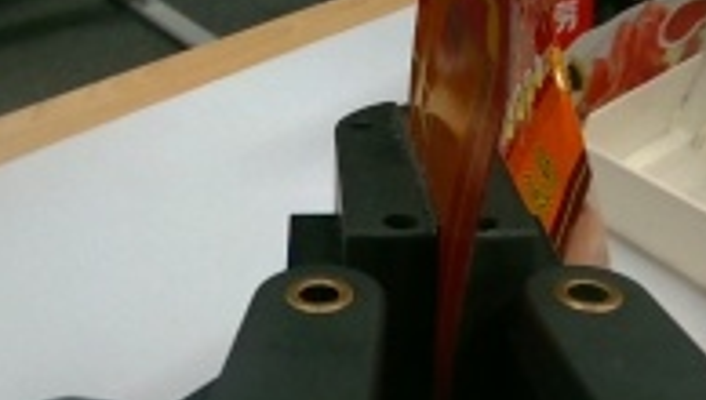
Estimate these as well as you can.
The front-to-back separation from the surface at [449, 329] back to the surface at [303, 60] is 49.8 cm.
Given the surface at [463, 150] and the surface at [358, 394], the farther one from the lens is the surface at [463, 150].
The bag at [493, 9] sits 8.1 cm from the camera.
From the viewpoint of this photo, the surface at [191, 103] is 52.3 cm away.
